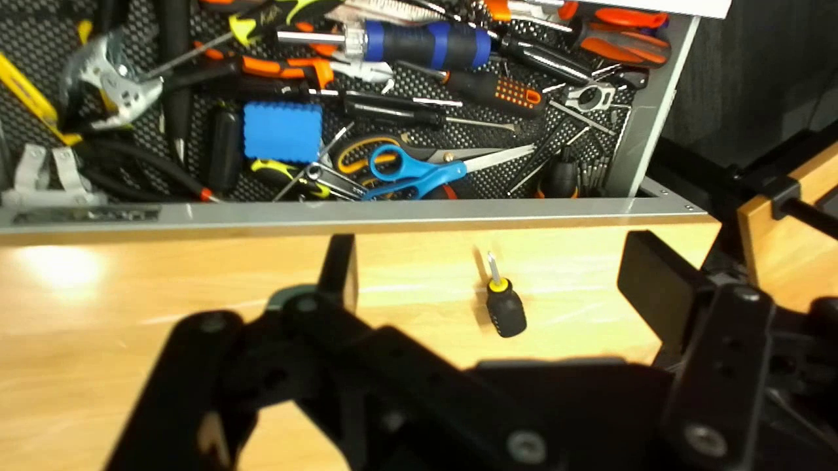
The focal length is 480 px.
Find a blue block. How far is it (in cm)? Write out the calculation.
Position in the image: (283, 133)
Edge pixels: (243, 130), (321, 134)
Apparent size = √((321 - 243)² + (134 - 130)²) = 78 px
True size ≈ 7.0 cm
Distance from the camera = focal length × true size / apparent size = 480 × 7.0 / 78 = 43.1 cm
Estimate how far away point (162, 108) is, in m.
0.427
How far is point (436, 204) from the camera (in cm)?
49.3
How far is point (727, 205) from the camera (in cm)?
94.4
